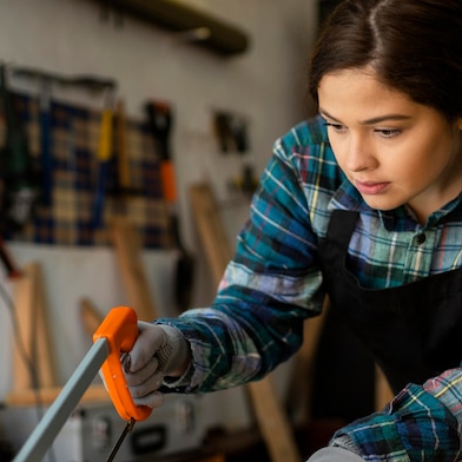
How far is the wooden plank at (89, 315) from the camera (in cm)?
311.7
